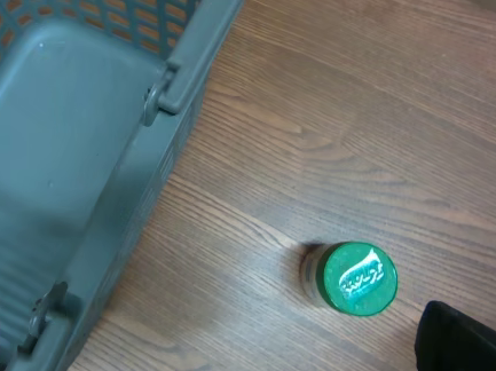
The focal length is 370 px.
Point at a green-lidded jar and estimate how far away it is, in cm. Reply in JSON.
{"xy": [347, 268], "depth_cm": 32.6}
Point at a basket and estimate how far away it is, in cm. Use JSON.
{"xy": [16, 93], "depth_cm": 44.3}
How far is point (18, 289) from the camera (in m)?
0.40
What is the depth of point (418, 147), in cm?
43.2
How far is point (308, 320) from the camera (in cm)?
40.1
